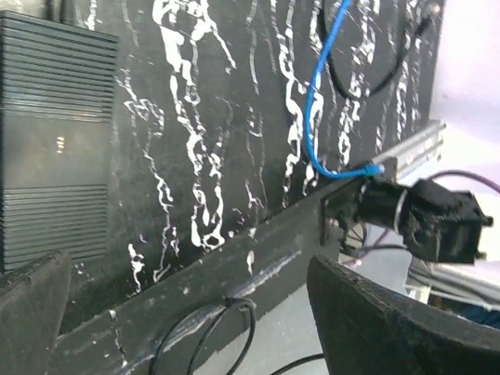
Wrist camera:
### Work out how far left or right the switch near (50, 140) is from the claw.
A) 78 mm right
B) 78 mm left
B)

### would 38 mm of forward travel leave the gripper short of the switch near (50, 140)
A) Yes
B) No
A)

